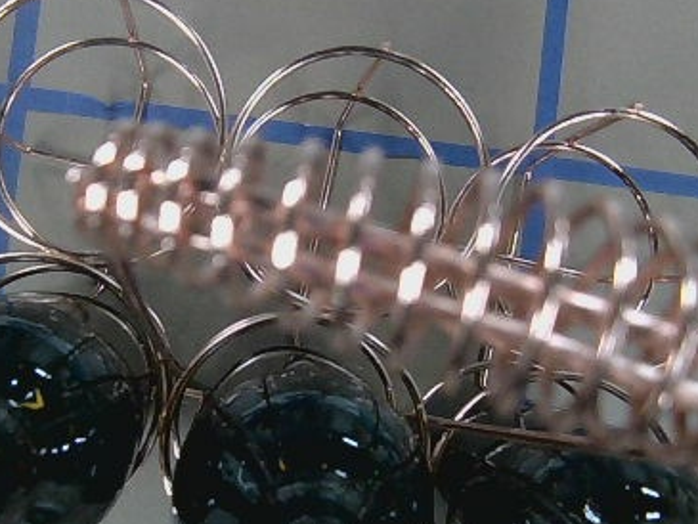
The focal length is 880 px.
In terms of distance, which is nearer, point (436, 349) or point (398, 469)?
point (398, 469)

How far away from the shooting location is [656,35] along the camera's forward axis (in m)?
0.422

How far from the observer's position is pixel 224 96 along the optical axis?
388mm

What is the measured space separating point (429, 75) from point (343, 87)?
0.128 ft

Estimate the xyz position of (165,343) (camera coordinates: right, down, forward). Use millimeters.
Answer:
(-80, 35, 379)

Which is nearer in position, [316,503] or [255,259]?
[255,259]

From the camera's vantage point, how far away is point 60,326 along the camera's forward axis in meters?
0.229

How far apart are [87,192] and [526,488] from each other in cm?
18.5

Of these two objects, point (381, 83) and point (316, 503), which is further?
point (381, 83)

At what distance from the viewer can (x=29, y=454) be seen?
7.83 inches

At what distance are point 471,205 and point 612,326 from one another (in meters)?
0.281

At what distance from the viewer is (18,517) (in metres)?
0.202

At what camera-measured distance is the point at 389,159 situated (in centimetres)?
40.0

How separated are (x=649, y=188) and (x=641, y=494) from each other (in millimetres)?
216

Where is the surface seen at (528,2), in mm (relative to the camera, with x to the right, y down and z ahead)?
(81, -117, 415)

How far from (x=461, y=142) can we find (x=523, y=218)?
44mm

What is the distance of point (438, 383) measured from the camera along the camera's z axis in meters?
0.394

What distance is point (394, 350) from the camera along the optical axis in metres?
0.382

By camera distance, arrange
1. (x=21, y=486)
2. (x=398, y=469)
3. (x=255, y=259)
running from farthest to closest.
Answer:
1. (x=398, y=469)
2. (x=21, y=486)
3. (x=255, y=259)

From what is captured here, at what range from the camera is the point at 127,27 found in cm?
38.7

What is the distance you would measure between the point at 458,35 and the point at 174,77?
0.128 meters

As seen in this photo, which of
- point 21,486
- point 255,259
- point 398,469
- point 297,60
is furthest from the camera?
point 297,60

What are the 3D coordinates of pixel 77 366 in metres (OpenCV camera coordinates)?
(-0.070, 0.027, 0.222)
